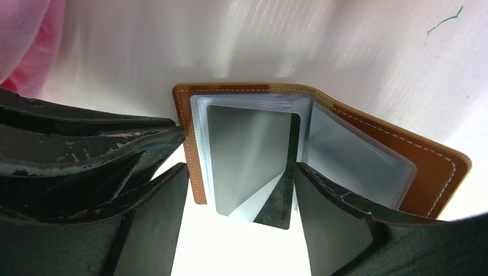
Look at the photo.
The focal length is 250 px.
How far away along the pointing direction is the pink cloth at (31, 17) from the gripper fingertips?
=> 17 mm
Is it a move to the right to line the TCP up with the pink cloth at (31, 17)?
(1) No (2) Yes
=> 1
